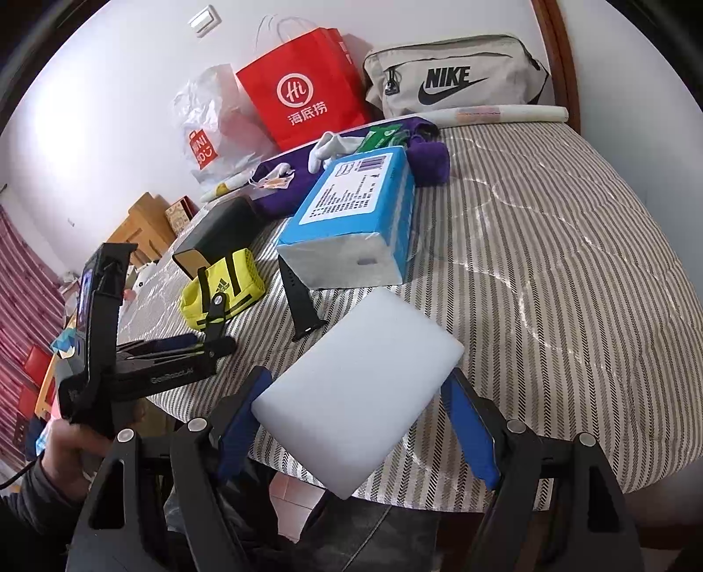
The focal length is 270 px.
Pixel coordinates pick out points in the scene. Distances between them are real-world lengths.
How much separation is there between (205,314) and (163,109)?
86.5 centimetres

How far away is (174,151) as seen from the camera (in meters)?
0.696

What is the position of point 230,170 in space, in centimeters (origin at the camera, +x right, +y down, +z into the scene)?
(-31.7, -32.4, 56.8)

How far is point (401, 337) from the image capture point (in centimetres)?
11.1

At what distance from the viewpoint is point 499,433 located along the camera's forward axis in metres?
0.068

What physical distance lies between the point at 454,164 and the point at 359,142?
141mm

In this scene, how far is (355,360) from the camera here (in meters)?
0.105

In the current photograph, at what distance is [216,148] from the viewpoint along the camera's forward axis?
51.7 centimetres

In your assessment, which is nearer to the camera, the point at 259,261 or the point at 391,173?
the point at 391,173

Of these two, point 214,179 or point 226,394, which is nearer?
point 226,394

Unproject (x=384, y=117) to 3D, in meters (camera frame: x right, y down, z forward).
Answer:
(0.057, -0.386, 0.477)

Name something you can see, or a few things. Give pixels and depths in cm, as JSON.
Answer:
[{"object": "white foam block", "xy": [356, 387], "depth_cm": 9.8}]

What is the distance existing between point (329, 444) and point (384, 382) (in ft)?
0.103

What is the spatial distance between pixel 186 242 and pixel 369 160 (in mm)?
258

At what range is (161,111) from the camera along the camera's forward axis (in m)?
0.563

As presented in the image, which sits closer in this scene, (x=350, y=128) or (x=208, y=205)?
(x=350, y=128)

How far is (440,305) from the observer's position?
0.188m

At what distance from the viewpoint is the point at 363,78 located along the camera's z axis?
1.570ft
